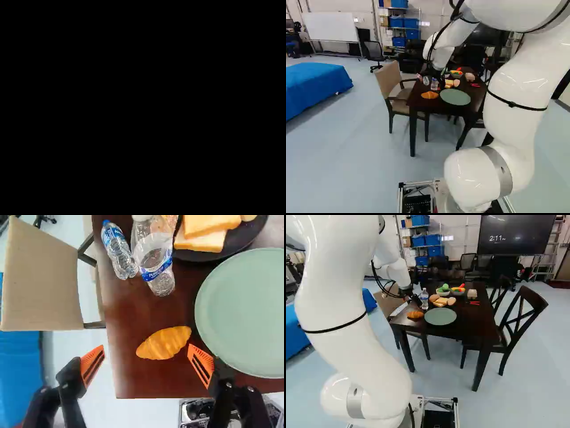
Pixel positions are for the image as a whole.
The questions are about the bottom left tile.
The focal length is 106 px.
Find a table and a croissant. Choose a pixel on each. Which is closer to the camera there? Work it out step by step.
Table: at (137, 384), depth ≈ 28.4 cm
Croissant: at (164, 343), depth ≈ 22.8 cm
Compare the depths: 22.8 < 28.4
Answer: croissant
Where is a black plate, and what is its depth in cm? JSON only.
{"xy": [243, 238], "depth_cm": 22.2}
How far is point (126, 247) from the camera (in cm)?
27.5
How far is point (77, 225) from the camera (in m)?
1.49
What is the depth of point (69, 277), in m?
0.51
